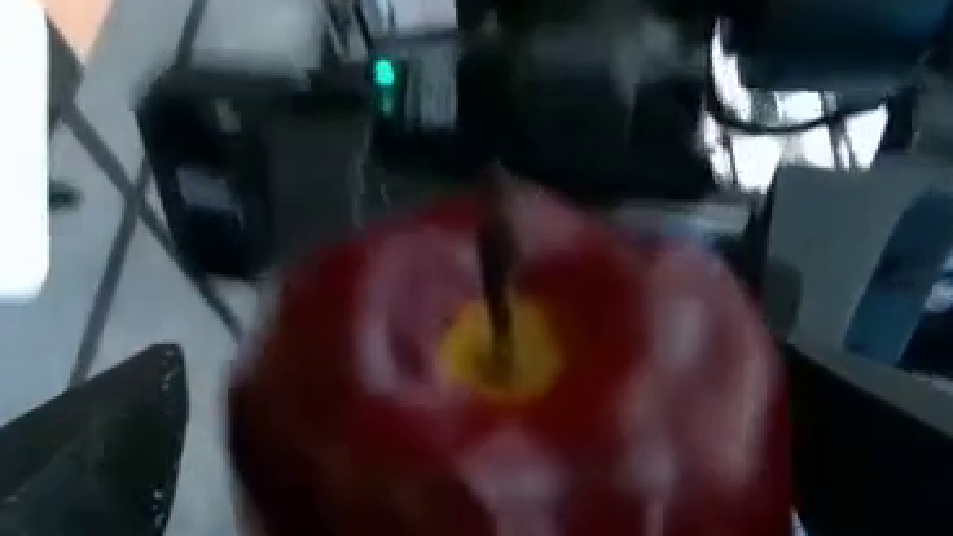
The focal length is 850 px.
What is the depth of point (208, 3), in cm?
288.9
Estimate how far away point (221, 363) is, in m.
2.784
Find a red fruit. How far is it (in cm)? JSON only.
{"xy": [542, 506], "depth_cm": 7.6}
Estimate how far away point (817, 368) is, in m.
0.092
